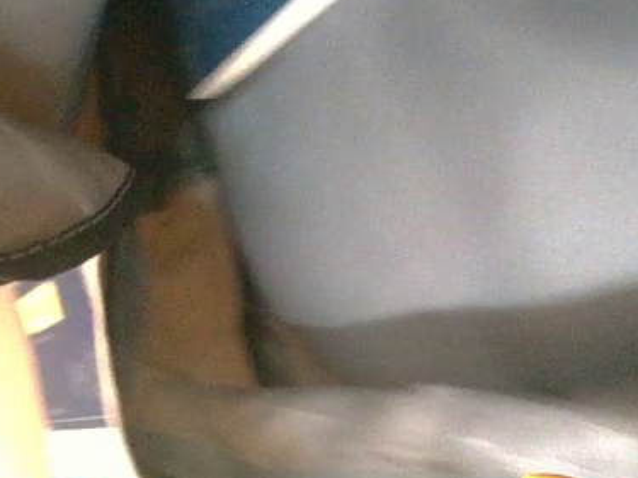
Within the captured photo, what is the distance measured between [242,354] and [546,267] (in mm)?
128

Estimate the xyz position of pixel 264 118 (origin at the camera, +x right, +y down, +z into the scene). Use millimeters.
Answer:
(-21, -47, 262)

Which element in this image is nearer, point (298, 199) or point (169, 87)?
point (298, 199)

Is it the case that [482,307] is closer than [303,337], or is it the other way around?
[482,307]

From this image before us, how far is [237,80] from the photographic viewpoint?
273 mm

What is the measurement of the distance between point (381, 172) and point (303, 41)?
6.0cm

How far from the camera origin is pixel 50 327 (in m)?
0.526

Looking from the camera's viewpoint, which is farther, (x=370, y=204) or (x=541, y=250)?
(x=370, y=204)

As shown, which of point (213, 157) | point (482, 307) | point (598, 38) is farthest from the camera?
point (213, 157)

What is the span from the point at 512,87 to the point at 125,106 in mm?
194

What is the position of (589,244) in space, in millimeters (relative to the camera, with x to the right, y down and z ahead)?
(72, 1, 180)

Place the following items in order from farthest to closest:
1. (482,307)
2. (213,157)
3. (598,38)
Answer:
(213,157) → (482,307) → (598,38)

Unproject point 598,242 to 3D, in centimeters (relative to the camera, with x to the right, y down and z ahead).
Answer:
(7.3, 0.1, 17.9)

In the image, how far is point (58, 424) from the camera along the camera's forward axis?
56.4 cm

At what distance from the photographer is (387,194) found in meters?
0.216

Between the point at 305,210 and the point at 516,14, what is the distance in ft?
0.329

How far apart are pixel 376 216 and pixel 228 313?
0.087m

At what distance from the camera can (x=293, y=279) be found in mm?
258

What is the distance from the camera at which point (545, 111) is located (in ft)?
0.583

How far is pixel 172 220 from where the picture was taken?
0.295 metres

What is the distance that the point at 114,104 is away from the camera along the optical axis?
1.027 feet

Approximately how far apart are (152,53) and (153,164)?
52 millimetres

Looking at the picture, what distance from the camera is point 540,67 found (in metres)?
0.176
